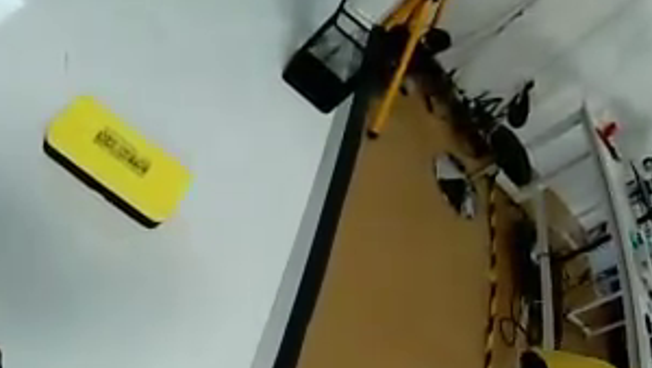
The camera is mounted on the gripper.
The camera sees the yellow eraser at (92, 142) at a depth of 31.0 cm.
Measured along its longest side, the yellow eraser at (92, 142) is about 10.8 cm.
